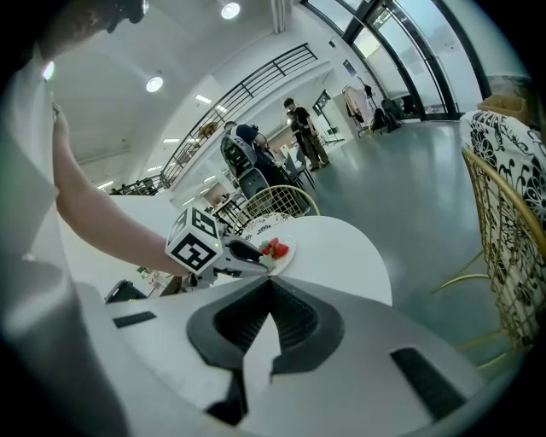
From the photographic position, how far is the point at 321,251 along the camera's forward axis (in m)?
0.25

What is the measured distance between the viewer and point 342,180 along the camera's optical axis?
75.67 inches

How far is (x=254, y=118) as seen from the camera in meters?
3.52

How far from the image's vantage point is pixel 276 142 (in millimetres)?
4039

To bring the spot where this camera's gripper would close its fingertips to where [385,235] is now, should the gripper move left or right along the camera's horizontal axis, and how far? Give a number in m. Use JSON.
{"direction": "right", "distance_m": 0.904}

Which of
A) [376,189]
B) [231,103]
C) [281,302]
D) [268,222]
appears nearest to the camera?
[281,302]

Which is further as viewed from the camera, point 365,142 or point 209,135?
point 209,135

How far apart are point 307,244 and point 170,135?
6.16 meters

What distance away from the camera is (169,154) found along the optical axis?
424.5 centimetres

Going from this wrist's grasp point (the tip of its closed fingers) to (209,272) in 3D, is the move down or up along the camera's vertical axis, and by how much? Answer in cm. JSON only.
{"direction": "down", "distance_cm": 4.6}

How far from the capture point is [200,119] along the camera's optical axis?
369.9cm

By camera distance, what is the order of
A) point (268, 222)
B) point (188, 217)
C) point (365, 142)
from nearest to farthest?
point (188, 217)
point (268, 222)
point (365, 142)

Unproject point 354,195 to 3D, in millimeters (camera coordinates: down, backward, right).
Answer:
(-275, -1466, 1037)

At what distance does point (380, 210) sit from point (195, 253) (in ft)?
4.70

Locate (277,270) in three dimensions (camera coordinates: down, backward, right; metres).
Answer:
(0.119, -0.275, 0.011)

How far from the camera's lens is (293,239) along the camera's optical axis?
0.33 meters

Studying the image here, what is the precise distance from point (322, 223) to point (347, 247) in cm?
11.1

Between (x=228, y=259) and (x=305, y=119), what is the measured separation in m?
3.25

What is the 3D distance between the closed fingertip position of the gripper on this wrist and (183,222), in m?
0.15

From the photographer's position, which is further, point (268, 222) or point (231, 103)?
point (231, 103)

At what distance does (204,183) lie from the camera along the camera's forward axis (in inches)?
177.41

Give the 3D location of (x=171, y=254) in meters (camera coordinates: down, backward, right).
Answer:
(0.060, -0.170, -0.160)

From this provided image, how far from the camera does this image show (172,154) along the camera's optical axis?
13.603ft

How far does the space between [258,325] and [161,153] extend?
21.573 ft

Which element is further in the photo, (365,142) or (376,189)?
(365,142)

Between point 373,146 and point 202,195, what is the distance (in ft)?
18.44

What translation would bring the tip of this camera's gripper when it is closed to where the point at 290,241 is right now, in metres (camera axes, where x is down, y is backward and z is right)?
(0.012, -0.229, 0.054)
